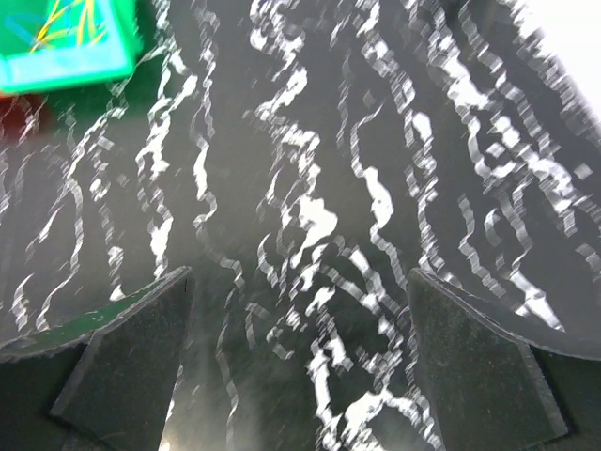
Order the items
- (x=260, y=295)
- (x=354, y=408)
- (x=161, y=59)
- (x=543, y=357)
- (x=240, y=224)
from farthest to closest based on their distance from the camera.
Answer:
(x=161, y=59), (x=240, y=224), (x=260, y=295), (x=354, y=408), (x=543, y=357)

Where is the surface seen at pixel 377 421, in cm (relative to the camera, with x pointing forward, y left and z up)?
(23.2, -4.6, -12.2)

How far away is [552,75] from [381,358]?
1.014 ft

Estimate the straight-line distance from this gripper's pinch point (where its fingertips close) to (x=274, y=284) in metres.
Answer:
0.13

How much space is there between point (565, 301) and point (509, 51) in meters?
0.25

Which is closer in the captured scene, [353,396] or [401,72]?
[353,396]

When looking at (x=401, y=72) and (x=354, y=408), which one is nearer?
(x=354, y=408)

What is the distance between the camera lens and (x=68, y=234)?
299 millimetres

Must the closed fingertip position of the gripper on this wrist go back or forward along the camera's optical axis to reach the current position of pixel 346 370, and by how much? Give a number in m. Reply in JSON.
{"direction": "forward", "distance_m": 0.096}

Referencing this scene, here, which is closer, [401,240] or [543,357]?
[543,357]

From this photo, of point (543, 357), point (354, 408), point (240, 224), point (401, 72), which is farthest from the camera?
point (401, 72)

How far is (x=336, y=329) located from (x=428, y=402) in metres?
0.07

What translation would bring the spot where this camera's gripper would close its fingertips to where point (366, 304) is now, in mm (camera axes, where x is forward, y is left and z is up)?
(114, -46, -34)

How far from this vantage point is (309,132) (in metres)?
0.33

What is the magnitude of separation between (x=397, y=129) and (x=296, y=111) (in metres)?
0.09

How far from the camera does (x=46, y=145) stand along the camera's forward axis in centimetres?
33.9

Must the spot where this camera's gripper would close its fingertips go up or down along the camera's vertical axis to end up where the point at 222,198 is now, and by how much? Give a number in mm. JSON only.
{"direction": "up", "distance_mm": 45}

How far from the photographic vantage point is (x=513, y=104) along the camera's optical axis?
330 mm

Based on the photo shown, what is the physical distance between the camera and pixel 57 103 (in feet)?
1.18

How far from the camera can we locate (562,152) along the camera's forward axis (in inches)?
12.08

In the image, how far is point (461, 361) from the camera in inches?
3.87

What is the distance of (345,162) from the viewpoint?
1.029 feet

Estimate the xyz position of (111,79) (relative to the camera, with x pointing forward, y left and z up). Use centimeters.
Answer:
(37.0, 19.6, 15.3)

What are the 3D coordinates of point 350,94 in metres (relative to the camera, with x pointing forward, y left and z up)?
(0.345, -0.044, 0.127)

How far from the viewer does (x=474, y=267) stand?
0.886ft

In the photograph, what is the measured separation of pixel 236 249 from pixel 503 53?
0.32 m

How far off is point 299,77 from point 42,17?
302 mm
